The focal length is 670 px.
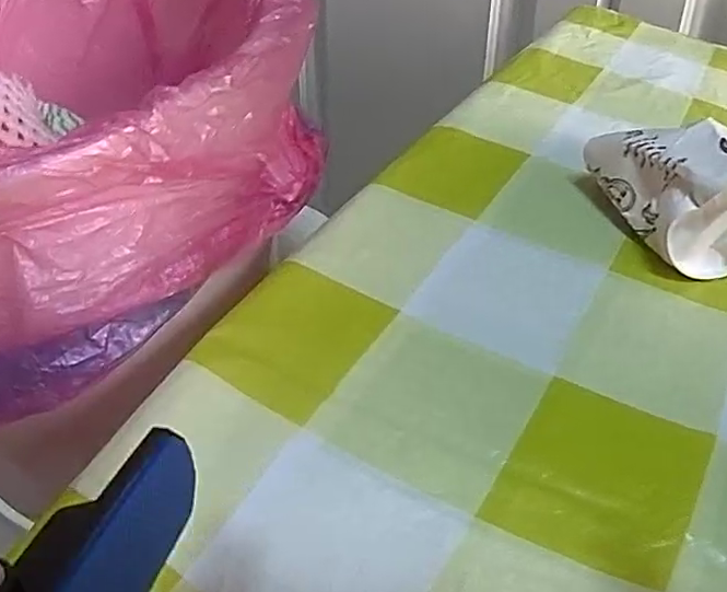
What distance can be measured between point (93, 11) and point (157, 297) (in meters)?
0.214

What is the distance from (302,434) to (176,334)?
0.063 meters

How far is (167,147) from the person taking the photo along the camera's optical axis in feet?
0.628

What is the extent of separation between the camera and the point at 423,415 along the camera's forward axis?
0.657 feet

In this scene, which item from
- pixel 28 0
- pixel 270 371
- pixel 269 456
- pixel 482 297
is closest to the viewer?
pixel 269 456

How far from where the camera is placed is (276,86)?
0.738ft

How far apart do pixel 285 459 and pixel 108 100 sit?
26.6cm

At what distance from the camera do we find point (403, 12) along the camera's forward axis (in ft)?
1.921

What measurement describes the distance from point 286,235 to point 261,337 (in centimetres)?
5.1

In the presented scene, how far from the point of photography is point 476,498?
0.179m

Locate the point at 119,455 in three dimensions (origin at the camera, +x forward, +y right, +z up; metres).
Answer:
(0.190, -0.074, -0.048)

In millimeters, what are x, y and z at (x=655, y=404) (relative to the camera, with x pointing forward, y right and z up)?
(197, 91, -36)

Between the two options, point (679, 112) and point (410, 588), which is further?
point (679, 112)

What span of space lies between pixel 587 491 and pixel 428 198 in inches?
5.59

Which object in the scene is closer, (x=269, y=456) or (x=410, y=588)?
(x=410, y=588)

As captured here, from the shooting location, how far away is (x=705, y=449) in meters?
0.183

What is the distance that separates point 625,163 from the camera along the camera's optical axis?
242 mm

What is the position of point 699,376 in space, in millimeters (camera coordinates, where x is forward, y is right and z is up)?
(202, 110, -28)

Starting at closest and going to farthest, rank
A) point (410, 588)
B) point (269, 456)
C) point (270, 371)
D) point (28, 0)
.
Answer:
point (410, 588)
point (269, 456)
point (270, 371)
point (28, 0)

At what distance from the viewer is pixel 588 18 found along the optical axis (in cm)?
42.2

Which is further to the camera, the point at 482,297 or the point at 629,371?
the point at 482,297

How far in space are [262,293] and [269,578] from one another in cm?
10.4

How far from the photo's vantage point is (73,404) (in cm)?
21.3
